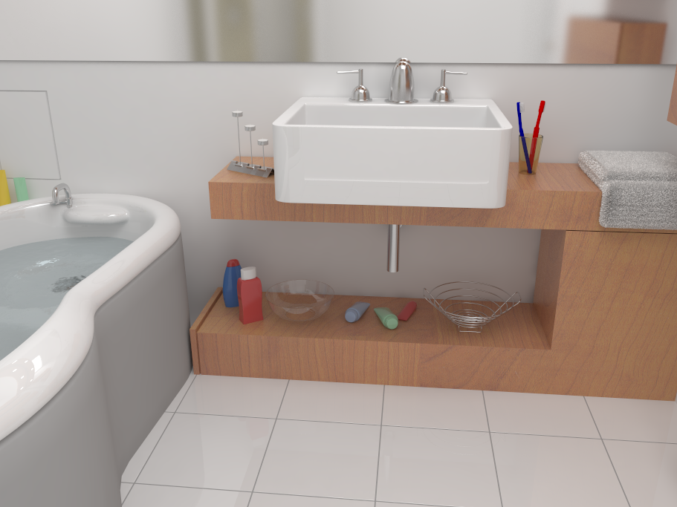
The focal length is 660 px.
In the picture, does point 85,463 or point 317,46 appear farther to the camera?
point 317,46

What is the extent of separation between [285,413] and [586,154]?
130 centimetres

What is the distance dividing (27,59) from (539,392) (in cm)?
213

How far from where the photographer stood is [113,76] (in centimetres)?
235

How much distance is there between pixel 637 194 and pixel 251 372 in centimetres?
137

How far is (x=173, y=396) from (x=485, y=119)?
1373 millimetres

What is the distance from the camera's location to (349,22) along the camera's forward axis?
2185 mm

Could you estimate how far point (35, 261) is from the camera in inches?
86.1

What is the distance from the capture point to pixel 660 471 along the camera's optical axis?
1857 mm

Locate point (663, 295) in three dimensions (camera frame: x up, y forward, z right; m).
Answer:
(-0.13, 2.05, 1.01)

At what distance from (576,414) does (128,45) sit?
1.95 metres

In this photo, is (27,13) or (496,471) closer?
(496,471)

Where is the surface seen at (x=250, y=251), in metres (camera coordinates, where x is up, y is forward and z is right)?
(0.01, 2.54, -0.34)

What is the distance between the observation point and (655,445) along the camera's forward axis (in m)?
1.97

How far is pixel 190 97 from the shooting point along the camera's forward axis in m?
2.34

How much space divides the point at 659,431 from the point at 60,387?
5.68 ft

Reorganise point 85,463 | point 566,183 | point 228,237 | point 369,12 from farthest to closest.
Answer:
1. point 228,237
2. point 369,12
3. point 566,183
4. point 85,463

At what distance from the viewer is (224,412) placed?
6.99 feet

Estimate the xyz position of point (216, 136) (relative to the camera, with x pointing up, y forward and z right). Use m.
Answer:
(0.43, 2.39, -0.44)

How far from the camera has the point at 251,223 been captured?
249 cm

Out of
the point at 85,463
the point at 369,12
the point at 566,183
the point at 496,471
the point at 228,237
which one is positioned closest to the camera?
the point at 85,463

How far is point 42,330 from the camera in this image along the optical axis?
51.0 inches

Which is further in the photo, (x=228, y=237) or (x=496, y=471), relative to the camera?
(x=228, y=237)
